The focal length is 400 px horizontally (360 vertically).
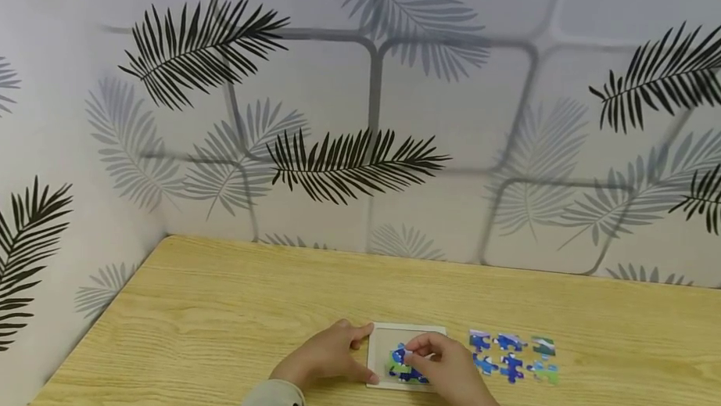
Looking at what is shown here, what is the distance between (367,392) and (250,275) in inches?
11.21

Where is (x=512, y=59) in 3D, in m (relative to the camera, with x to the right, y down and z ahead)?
(0.183, -0.190, 0.501)

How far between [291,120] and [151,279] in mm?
369

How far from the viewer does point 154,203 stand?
0.695 meters

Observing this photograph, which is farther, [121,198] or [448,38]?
[121,198]

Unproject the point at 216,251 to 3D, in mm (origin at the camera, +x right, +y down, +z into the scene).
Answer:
(-254, 95, 710)

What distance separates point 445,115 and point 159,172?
0.458 meters

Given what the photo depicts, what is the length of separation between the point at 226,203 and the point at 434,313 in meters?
0.395

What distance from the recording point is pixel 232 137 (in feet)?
1.975

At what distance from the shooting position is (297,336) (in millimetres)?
565

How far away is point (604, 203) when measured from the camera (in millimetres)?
600

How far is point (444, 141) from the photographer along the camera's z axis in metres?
0.573

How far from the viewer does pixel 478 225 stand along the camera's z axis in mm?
653

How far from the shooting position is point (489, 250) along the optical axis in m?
0.682

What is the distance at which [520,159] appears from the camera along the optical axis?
0.578 meters

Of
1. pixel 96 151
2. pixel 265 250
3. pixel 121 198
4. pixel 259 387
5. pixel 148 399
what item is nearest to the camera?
pixel 259 387

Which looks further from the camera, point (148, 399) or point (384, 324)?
point (384, 324)

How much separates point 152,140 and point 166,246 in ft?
0.706

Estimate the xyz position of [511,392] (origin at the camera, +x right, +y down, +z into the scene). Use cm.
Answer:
(19.5, 27.1, 50.6)

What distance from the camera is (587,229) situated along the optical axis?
0.633 metres

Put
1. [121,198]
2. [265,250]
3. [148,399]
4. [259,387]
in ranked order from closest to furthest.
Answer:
[259,387], [148,399], [121,198], [265,250]

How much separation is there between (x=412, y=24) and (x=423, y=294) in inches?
16.55

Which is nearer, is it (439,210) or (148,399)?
(148,399)
